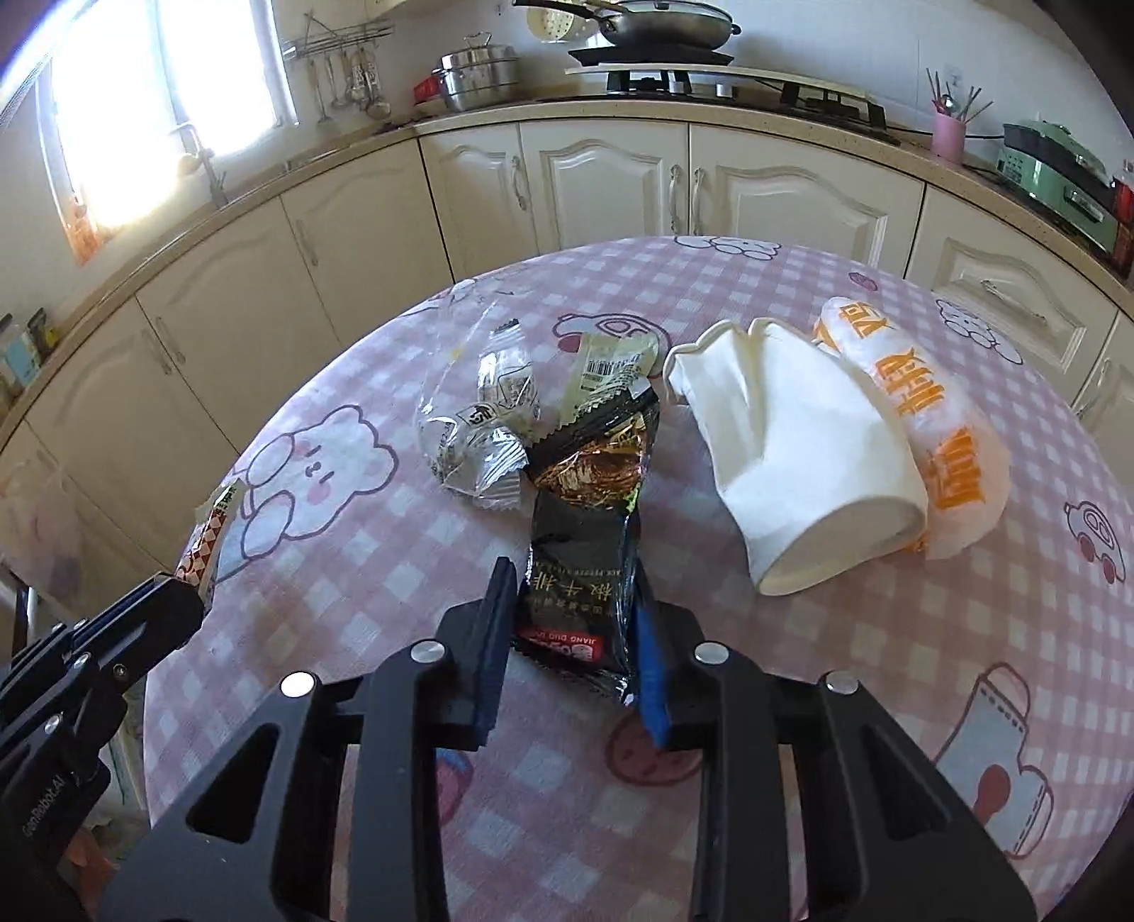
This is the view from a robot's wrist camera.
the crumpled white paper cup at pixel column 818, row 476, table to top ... 52 mm.
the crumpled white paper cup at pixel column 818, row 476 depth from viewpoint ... 91 mm.
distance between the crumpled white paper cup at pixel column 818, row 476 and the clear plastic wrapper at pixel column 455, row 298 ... 238 mm.
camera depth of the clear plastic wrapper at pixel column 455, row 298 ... 259 mm.
